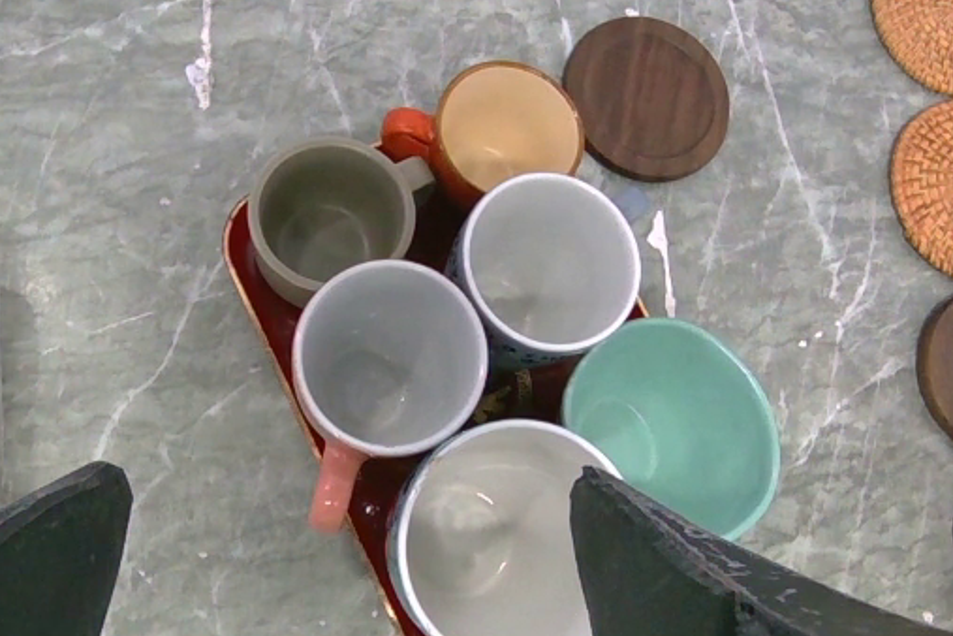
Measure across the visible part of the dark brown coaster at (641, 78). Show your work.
Real size: about 8.9 cm
Edges: (618, 19), (682, 176)
Size in the image = sqrt((682 - 618)^2 + (176 - 19)^2) = 170 px
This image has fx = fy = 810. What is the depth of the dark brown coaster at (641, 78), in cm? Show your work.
Depth = focal length * real size / size in the image = 810 * 8.9 / 170 = 42.4 cm
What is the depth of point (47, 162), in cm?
37.0
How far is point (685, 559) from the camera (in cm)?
9.6
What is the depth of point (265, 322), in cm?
35.1
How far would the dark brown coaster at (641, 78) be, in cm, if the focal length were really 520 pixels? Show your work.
Depth = focal length * real size / size in the image = 520 * 8.9 / 170 = 27.2 cm
